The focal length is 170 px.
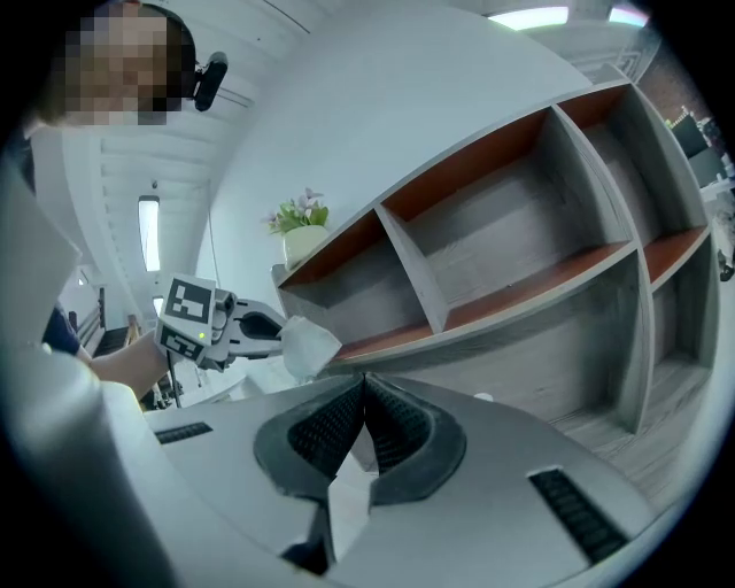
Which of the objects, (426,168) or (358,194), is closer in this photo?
(426,168)

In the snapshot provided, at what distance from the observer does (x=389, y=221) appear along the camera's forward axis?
0.781 ft

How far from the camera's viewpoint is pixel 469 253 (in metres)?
0.30

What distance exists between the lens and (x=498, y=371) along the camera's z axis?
288 millimetres

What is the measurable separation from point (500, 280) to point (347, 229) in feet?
0.95

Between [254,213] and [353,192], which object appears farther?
[254,213]

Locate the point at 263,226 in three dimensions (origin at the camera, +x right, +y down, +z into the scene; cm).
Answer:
(-45.1, -28.4, 65.8)

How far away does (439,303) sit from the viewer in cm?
27.3

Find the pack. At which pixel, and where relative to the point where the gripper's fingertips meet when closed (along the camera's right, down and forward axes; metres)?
(307,346), offset (-0.077, 0.021, 0.120)

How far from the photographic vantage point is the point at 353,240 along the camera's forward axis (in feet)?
1.08

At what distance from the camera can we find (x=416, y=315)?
367 millimetres

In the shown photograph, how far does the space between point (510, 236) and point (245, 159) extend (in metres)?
1.30

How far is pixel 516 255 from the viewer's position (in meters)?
0.25

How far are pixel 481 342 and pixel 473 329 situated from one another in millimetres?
155

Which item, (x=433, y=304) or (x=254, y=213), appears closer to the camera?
(x=433, y=304)

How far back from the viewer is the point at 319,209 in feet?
1.28

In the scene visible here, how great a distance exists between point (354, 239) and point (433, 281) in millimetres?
172

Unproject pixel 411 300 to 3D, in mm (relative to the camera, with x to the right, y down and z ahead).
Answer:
(95, 17, 369)
